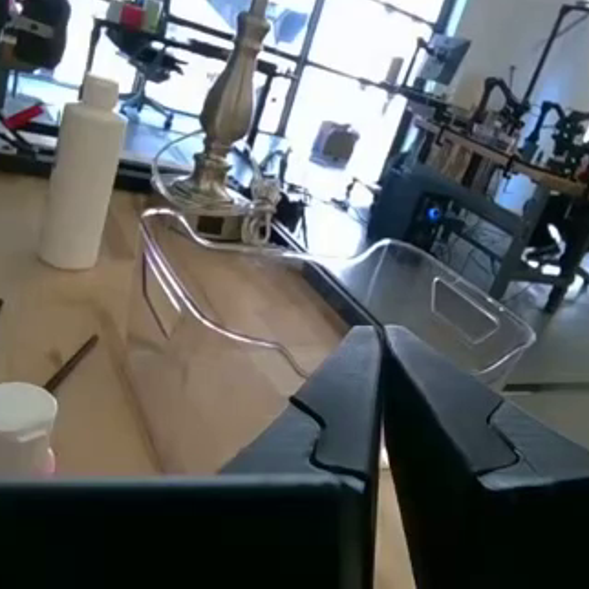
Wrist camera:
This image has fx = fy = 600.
how far forward along the gripper's axis is the white cap at [11, 406] relative to the finger tips 2.7 inches
sideways move needed to align with the white cap at [11, 406]? 4.6 inches left
tell me up or down in the wrist image to point at the white cap at [11, 406] Down
